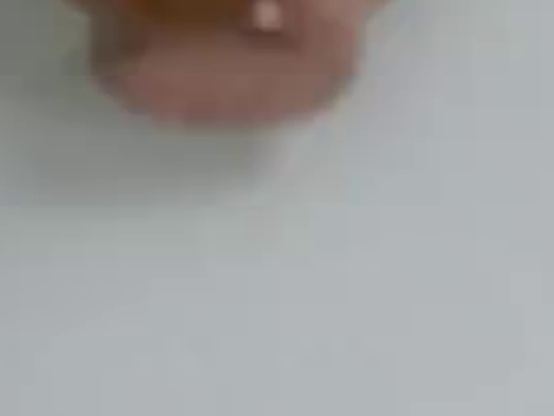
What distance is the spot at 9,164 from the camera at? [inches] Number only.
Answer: 5.7
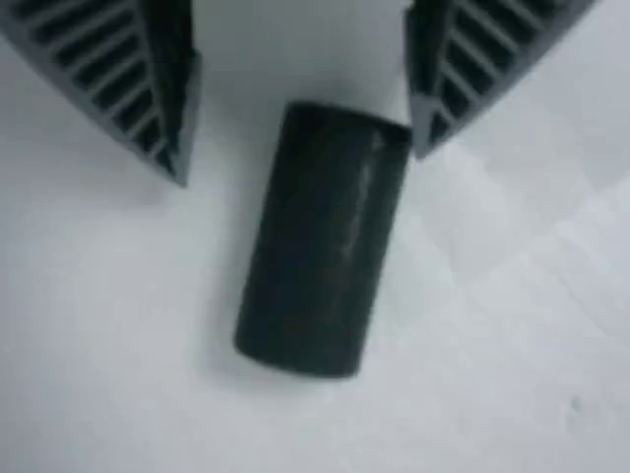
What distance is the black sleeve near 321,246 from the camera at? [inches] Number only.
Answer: 4.3
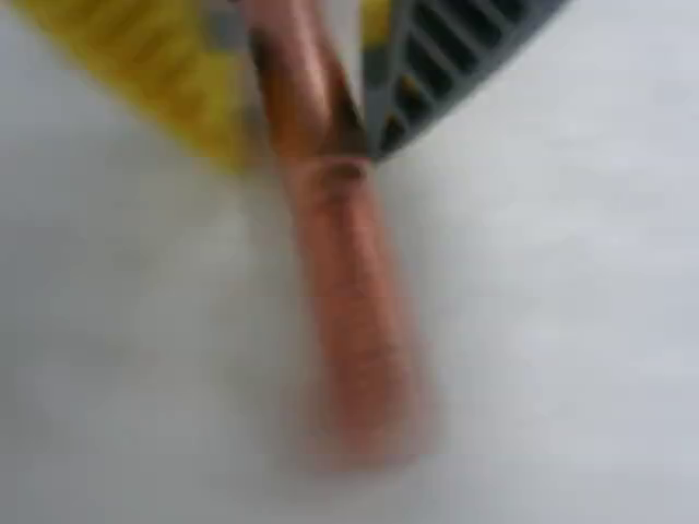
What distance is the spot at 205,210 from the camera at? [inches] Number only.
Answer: 5.0
